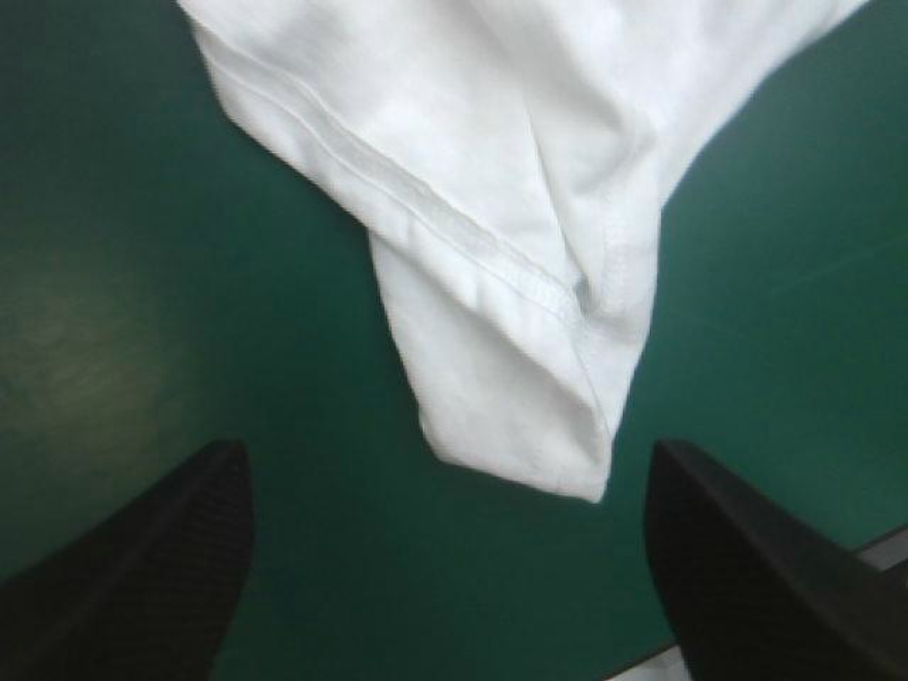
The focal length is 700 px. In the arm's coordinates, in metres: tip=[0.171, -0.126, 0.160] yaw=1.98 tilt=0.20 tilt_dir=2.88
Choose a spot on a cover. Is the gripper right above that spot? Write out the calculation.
Cover: pixel (468, 319)
Spot straight below the gripper: (420, 369)
Offset right in the picture ≈ 0.014 m
Offset up in the picture ≈ 0.012 m
Picture right, in the arm's axes = (cos(yaw), sin(yaw)) = (cos(1.98), sin(1.98)) = (-0.398, 0.917)
Picture up, in the arm's axes = (-sin(yaw), cos(yaw)) = (-0.917, -0.398)
Move = offset right * picture right + offset up * picture up = 0.014 * (-0.398, 0.917) + 0.012 * (-0.917, -0.398) = (-0.017, 0.008) m
Target = tip + move = (0.171, -0.126) + (-0.017, 0.008) = (0.154, -0.118) m
Distance to move = sqrt((-0.017)^2 + 0.008^2) = 0.019 m
Lined up (within 0.02 m)? 0.019 < 0.02, so yes
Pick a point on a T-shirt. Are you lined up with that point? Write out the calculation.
T-shirt: pixel (497, 213)
Spot straight below the gripper: (420, 369)
Offset right in the picture ≈ 0.022 m
Offset up in the picture ≈ 0.041 m
Picture right, in the arm's axes = (cos(yaw), sin(yaw)) = (cos(1.98), sin(1.98)) = (-0.398, 0.917)
Picture up, in the arm's axes = (-sin(yaw), cos(yaw)) = (-0.917, -0.398)
Move = offset right * picture right + offset up * picture up = 0.022 * (-0.398, 0.917) + 0.041 * (-0.917, -0.398) = (-0.046, 0.004) m
Target = tip + move = (0.171, -0.126) + (-0.046, 0.004) = (0.125, -0.122) m
Distance to move = sqrt((-0.046)^2 + 0.004^2) = 0.046 m
Lined up (within 0.02 m)? 0.046 >= 0.02, so no
